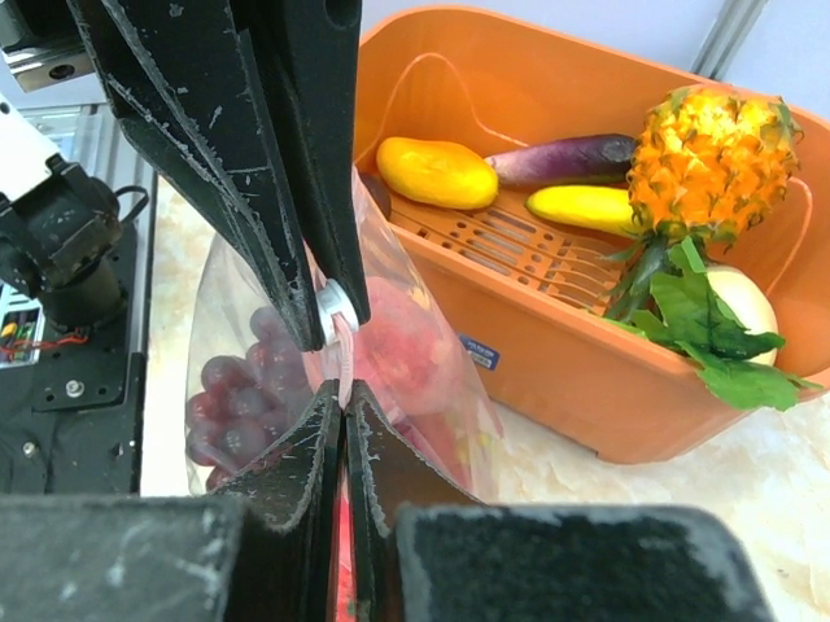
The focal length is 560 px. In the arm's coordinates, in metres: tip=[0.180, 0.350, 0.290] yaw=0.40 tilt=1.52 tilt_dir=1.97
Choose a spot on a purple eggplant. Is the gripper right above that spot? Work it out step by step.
Purple eggplant: at (588, 158)
Where the gripper would land: (334, 598)
Error right in the picture ≈ 0.208 m
Error up in the picture ≈ 0.325 m
Picture right, in the arm's axes = (cos(yaw), sin(yaw)) = (cos(0.40), sin(0.40)) = (0.921, 0.389)
Picture up, in the arm's axes = (-sin(yaw), cos(yaw)) = (-0.389, 0.921)
Move = error right * picture right + error up * picture up = 0.208 * (0.921, 0.389) + 0.325 * (-0.389, 0.921) = (0.065, 0.380) m
Target = tip + move = (0.180, 0.350) + (0.065, 0.380) = (0.245, 0.730) m
Length of the move = sqrt(0.065^2 + 0.380^2) = 0.386 m
Lined up (within 0.02 m)? 0.386 >= 0.02, so no
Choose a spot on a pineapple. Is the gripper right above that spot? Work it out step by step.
Pineapple: at (713, 158)
Where the gripper would land: (334, 598)
Error right in the picture ≈ 0.233 m
Error up in the picture ≈ 0.220 m
Picture right, in the arm's axes = (cos(yaw), sin(yaw)) = (cos(0.40), sin(0.40)) = (0.921, 0.389)
Picture up, in the arm's axes = (-sin(yaw), cos(yaw)) = (-0.389, 0.921)
Move = error right * picture right + error up * picture up = 0.233 * (0.921, 0.389) + 0.220 * (-0.389, 0.921) = (0.129, 0.293) m
Target = tip + move = (0.180, 0.350) + (0.129, 0.293) = (0.309, 0.643) m
Length of the move = sqrt(0.129^2 + 0.293^2) = 0.320 m
Lined up (within 0.02 m)? 0.320 >= 0.02, so no
